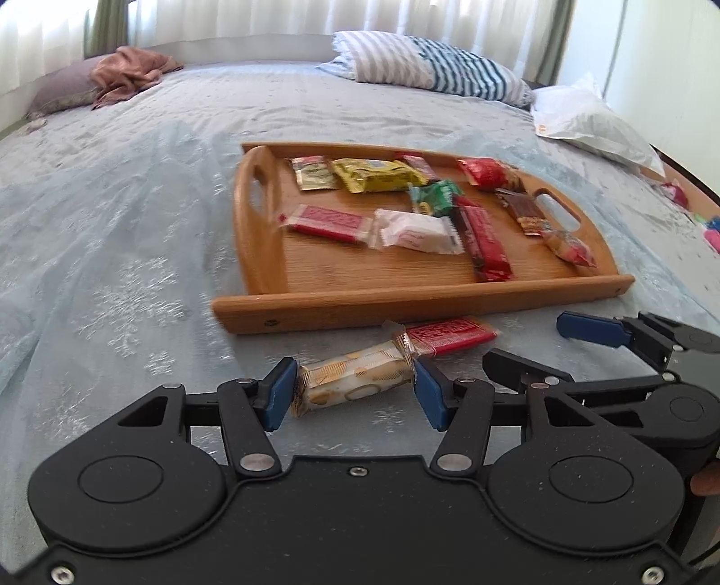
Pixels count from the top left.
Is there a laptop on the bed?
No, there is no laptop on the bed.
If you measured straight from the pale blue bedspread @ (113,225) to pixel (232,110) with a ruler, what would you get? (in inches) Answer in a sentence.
It comes to 16.9 inches.
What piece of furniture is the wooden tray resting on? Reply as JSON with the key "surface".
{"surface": "bed"}
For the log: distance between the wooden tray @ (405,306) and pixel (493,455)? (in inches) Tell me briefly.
~3.9 inches
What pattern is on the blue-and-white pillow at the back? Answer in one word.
Stripes
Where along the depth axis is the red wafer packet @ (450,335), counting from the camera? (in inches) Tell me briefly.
Around 7.4 inches.
